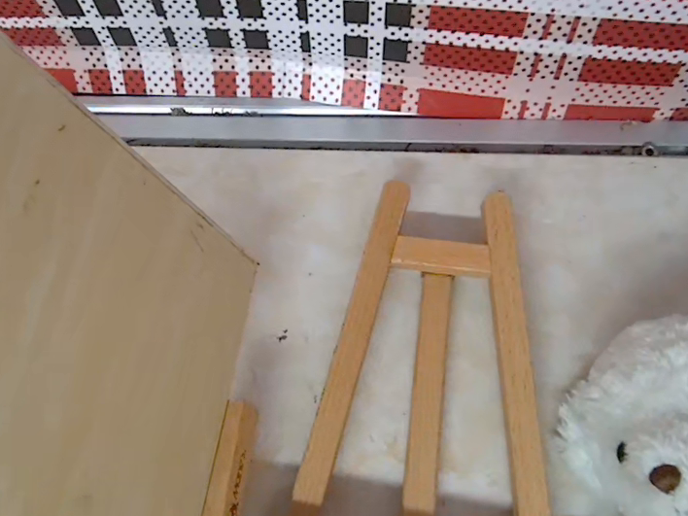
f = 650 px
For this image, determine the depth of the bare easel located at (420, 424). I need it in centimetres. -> roughly 41 cm
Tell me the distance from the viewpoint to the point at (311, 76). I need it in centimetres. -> roughly 54 cm
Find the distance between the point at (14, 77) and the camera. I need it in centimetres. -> roughly 24 cm
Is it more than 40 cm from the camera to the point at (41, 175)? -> no
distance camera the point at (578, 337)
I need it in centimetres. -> roughly 45 cm
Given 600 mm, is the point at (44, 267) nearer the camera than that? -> yes
